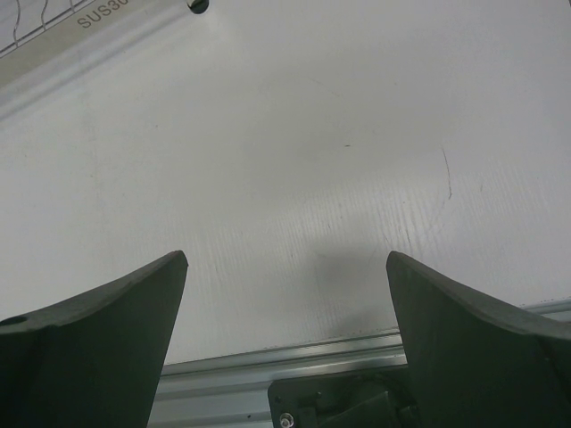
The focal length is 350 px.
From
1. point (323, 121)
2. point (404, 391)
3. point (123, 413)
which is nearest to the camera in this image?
point (123, 413)

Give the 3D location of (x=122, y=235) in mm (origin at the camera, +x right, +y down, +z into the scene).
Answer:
(-184, 19, 389)

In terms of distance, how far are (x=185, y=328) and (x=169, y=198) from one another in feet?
0.460

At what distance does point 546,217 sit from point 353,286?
17.9 centimetres

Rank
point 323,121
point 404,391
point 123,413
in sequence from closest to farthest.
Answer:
point 123,413, point 404,391, point 323,121

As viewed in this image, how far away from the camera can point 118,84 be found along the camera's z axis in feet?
1.320

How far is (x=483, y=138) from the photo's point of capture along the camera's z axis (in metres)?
0.315

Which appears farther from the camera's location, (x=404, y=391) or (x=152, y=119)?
(x=152, y=119)

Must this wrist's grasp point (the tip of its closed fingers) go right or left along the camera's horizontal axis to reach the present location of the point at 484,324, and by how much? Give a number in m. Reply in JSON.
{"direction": "right", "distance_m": 0.045}

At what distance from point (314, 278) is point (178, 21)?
1.058ft

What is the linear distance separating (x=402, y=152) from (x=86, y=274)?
14.54 inches

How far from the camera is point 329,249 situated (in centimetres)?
33.9

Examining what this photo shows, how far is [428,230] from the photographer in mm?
321

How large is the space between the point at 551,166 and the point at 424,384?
287 millimetres

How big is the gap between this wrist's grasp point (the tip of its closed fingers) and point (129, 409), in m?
0.076

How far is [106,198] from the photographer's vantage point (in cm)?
39.7

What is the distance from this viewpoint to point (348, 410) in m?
0.227

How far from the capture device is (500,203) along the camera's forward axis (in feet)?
1.015

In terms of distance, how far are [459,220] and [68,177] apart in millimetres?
431

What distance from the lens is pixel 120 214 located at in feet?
1.284

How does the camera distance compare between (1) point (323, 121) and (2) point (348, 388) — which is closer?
(2) point (348, 388)

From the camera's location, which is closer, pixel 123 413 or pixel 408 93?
pixel 123 413

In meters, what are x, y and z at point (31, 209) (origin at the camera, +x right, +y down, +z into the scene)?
(-0.310, -0.011, 0.419)

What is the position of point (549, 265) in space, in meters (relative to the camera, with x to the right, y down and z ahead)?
(0.228, 0.040, 0.299)

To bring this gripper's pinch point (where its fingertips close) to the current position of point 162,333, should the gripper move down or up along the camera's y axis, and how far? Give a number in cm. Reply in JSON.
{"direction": "down", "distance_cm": 2.4}

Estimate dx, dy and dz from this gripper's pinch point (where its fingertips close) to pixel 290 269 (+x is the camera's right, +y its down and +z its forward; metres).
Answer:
(0.005, 0.033, 0.197)

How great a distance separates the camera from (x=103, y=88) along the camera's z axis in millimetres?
406
